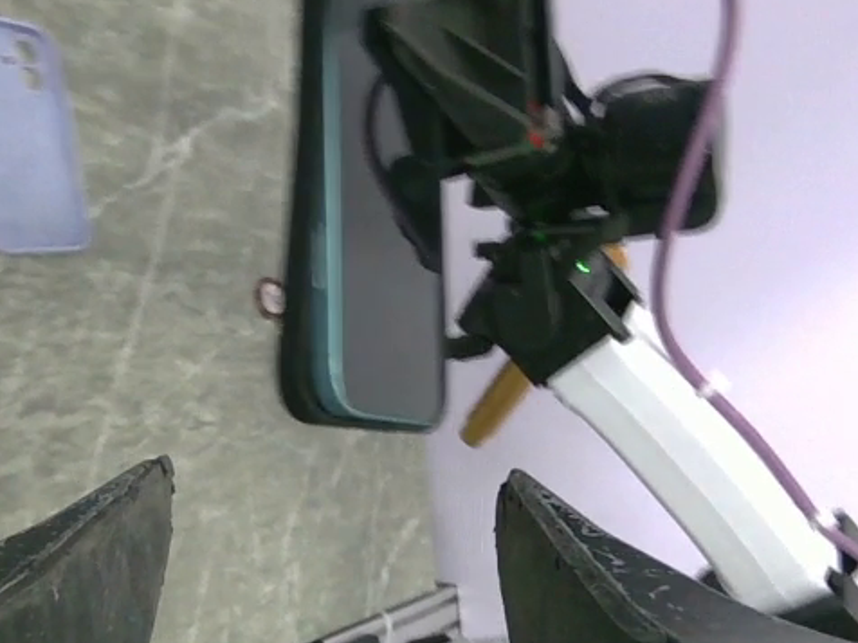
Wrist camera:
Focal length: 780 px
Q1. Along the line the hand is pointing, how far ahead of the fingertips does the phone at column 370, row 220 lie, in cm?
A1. Close to 10.5 cm.

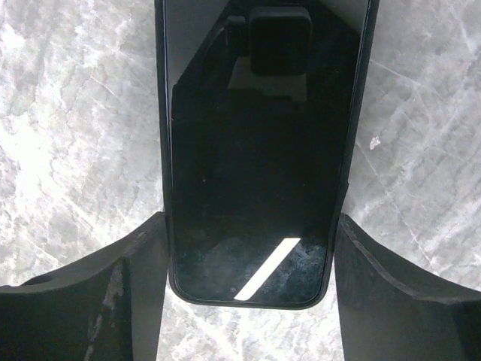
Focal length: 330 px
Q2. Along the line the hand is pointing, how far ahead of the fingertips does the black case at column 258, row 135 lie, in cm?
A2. Close to 0.9 cm.

